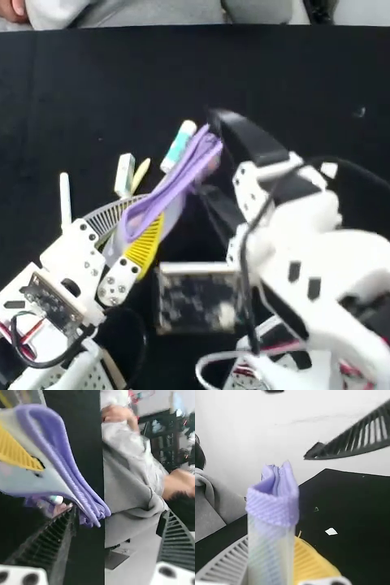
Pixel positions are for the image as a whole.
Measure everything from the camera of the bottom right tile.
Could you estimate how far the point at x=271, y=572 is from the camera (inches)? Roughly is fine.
5 in.
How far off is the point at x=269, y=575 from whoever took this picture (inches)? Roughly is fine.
5 in.
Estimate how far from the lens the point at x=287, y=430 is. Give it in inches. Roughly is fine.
36 in.
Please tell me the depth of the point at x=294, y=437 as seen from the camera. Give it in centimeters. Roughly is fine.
90 cm.
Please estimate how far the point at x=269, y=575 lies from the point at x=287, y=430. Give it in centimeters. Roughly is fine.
86 cm.
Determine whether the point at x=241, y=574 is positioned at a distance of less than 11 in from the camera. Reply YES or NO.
YES.
